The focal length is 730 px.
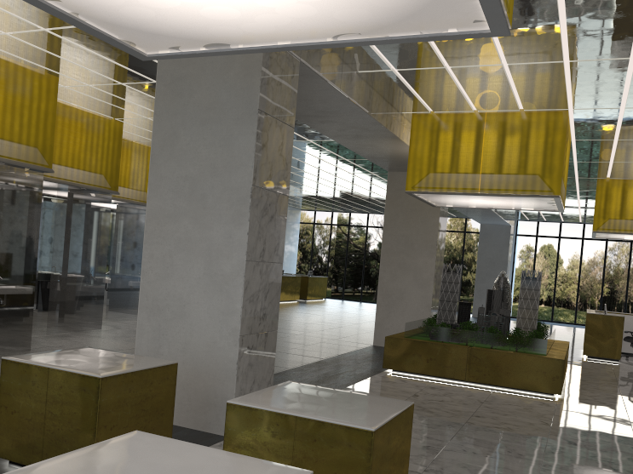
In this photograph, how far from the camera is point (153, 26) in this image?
5.60 meters

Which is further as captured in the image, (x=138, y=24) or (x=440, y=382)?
(x=440, y=382)

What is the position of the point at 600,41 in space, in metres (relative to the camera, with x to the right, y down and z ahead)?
(3.94, -2.77, 11.53)

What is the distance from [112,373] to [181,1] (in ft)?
12.1

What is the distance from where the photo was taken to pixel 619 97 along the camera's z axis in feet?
48.8

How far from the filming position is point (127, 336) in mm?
18788

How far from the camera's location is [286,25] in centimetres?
552

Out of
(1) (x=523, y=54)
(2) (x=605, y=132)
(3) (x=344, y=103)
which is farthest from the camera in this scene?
(2) (x=605, y=132)

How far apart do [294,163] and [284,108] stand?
16315mm

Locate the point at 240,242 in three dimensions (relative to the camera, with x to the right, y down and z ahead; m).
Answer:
(-1.01, 0.08, 9.65)

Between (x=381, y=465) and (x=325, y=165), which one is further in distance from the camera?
(x=325, y=165)

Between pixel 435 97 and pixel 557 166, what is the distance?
114 inches

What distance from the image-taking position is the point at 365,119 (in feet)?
50.0

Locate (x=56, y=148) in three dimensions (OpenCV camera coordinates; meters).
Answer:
(-6.38, -2.23, 17.29)

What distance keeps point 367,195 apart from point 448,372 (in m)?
20.9

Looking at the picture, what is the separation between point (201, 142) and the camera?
9918mm

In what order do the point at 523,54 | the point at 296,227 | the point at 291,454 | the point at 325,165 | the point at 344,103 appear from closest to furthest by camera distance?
the point at 291,454, the point at 523,54, the point at 344,103, the point at 325,165, the point at 296,227

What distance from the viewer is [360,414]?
6349 millimetres

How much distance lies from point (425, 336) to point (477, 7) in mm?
13000

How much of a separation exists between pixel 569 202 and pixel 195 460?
3221 centimetres

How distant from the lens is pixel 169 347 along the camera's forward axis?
32.5ft

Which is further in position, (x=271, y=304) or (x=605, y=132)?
(x=605, y=132)

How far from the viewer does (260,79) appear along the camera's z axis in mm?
9692
